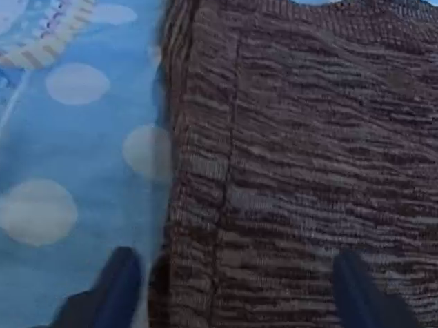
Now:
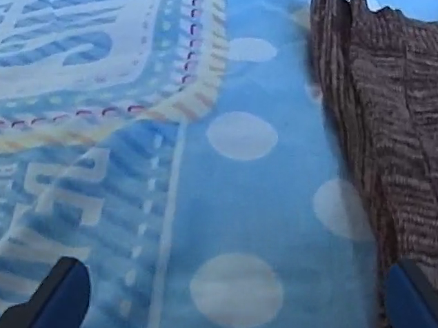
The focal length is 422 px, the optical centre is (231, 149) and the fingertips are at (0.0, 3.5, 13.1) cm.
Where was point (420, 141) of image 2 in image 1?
[236, 77]
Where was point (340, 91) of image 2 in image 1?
[174, 50]
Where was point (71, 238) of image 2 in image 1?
out of view
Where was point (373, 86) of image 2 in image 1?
[209, 27]
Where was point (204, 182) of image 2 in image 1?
[32, 119]
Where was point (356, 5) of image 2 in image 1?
out of view
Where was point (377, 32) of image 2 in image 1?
out of view
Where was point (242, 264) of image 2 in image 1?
[46, 190]
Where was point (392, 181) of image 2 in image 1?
[191, 99]
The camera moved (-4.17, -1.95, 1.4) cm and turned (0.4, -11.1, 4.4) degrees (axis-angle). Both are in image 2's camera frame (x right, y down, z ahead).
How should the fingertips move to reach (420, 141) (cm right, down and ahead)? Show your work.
In image 1: (236, 77)
Lens distortion: too large to triangulate
Depth ≈ 16.0 cm
Right of the camera ≈ 7.7 cm
Down from the camera ≈ -0.3 cm
From the fingertips = (right, down, depth) − fingertips = (7.7, -0.3, 16.0) − (0.0, 3.5, 13.1) = (7.7, -3.8, 2.9) cm
Would the fingertips close on that exact spot? no
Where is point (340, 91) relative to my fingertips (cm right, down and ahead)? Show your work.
In image 1: (174, 50)
Lens distortion: small
Without the rotation = (174, 50) rotated by (-0.4, 11.1, -4.4) degrees = (249, 55)
Parallax in x = 249 − 340 = -91 px
Pixels from centre = 249 − 231 = 18 px
Depth = (focal length × move right − pixels from centre × move ahead) ÷ parallax = (422 × (-4.17) − 18 × 1.4) ÷ (-91) = (-1759.74 − 25.2) ÷ (-91) = -1784.94 ÷ (-91) = 19.6 cm
Right of the camera = (x − centre x) × depth ÷ focal length = (340 − 231) × 19.6 ÷ 422 = 5.1 cm
Down from the camera = (y − centre y) × depth ÷ focal length = (91 − 149) × 19.6 ÷ 422 = -2.7 cm
From the fingertips = (right, down, depth) − fingertips = (5.1, -2.7, 19.6) − (0.0, 3.5, 13.1) = (5.1, -6.2, 6.5) cm
Would the fingertips close on that exact spot? no
